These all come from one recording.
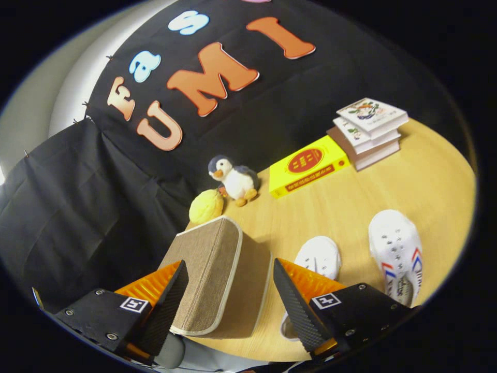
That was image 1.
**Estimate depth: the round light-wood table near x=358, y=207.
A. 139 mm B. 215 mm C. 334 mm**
C. 334 mm

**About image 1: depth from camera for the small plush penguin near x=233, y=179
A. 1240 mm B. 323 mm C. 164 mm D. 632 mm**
D. 632 mm

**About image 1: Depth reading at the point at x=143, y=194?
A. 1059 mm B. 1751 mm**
A. 1059 mm

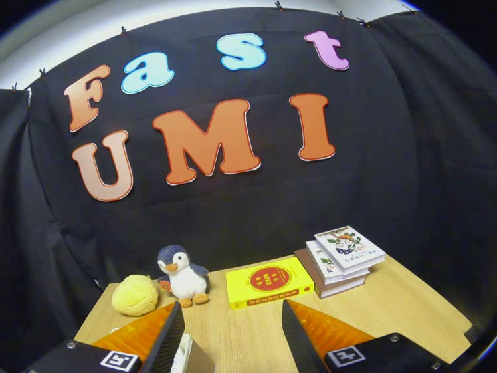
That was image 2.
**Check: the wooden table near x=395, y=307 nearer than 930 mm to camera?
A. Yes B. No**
A. Yes

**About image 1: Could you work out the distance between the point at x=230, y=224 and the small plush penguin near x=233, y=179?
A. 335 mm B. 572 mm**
A. 335 mm

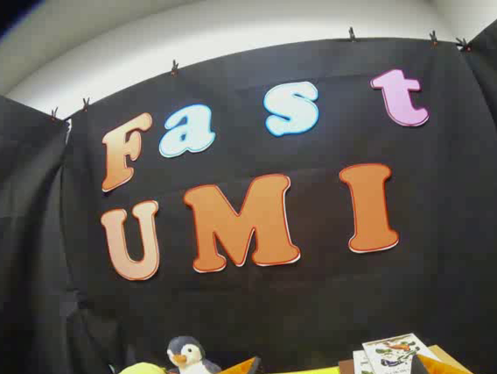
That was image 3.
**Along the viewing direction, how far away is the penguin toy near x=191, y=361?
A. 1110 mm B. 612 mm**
B. 612 mm

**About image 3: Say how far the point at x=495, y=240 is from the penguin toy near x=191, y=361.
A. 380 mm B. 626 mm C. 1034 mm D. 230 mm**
C. 1034 mm

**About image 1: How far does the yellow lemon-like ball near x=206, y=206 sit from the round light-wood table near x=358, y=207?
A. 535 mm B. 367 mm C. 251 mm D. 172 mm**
A. 535 mm

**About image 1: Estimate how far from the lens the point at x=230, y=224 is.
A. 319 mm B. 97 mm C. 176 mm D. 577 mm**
A. 319 mm

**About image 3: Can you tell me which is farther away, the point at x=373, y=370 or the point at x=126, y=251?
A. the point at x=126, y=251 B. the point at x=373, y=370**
A. the point at x=126, y=251

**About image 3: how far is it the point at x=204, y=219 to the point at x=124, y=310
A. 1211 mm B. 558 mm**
B. 558 mm

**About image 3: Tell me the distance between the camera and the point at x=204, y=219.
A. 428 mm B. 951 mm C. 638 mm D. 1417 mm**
B. 951 mm

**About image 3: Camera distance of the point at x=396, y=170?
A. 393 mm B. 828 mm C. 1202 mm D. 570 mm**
B. 828 mm

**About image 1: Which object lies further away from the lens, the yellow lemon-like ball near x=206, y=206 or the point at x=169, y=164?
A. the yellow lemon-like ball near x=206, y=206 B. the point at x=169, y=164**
B. the point at x=169, y=164

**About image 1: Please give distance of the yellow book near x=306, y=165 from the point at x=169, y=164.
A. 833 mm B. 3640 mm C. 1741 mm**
A. 833 mm

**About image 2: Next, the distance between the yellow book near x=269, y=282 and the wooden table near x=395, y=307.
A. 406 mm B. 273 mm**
A. 406 mm

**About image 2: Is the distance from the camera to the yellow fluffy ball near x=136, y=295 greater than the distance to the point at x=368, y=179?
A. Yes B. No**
B. No

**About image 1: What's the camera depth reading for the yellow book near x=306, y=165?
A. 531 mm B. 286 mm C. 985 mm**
A. 531 mm

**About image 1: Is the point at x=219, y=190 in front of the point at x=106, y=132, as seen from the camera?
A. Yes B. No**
A. Yes

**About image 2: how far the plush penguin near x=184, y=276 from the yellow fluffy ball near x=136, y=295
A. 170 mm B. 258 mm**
A. 170 mm

